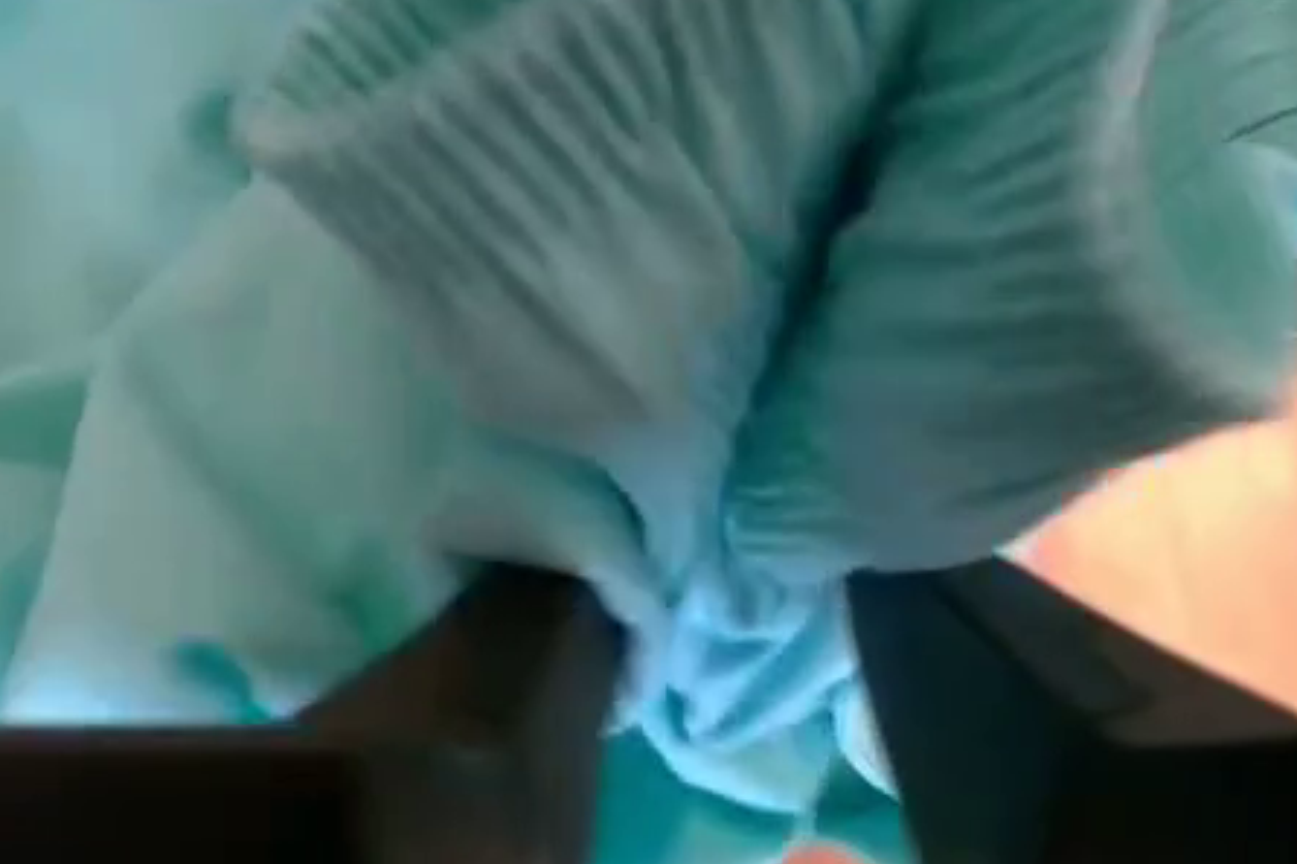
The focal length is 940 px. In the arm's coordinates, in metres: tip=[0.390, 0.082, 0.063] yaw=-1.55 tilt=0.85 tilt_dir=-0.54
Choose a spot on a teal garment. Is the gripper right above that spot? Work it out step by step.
Teal garment: at (728, 635)
Going straight down, the gripper lands at: (728, 546)
Offset right in the image ~ -0.009 m
Offset up in the image ~ -0.011 m
Image right, in the arm's axes = (cos(yaw), sin(yaw)) = (cos(-1.55), sin(-1.55)) = (0.021, -1.000)
Image up, in the arm's axes = (-sin(yaw), cos(yaw)) = (1.000, 0.021)
Move = offset right * image right + offset up * image up = -0.009 * (0.021, -1.000) + (-0.011) * (1.000, 0.021) = (-0.011, 0.009) m
New position = tip + move = (0.390, 0.082) + (-0.011, 0.009) = (0.379, 0.091) m
Distance to move = sqrt((-0.011)**2 + 0.009**2) = 0.014 m
Lined up (within 0.02 m)? 0.014 < 0.02, so yes
